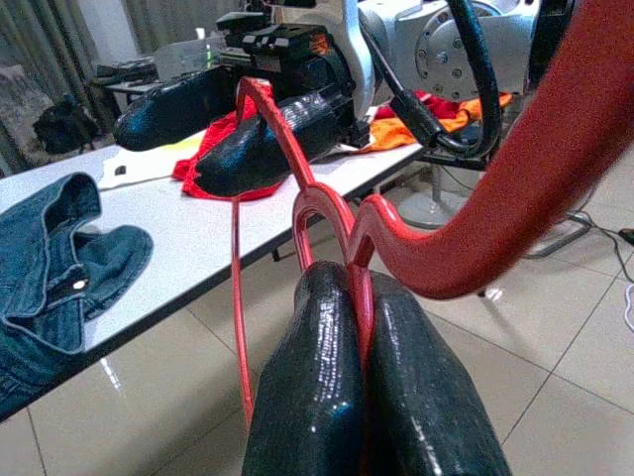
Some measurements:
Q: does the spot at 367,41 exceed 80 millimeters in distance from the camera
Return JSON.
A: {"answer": true}
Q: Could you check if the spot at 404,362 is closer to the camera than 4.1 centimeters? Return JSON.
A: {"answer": false}
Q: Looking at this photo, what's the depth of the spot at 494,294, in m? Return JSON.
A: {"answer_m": 1.341}
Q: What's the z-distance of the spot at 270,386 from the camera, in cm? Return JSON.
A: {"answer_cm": 6.3}
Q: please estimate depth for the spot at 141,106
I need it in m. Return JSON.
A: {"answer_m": 0.185}
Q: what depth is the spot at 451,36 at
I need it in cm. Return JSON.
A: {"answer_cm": 20.7}
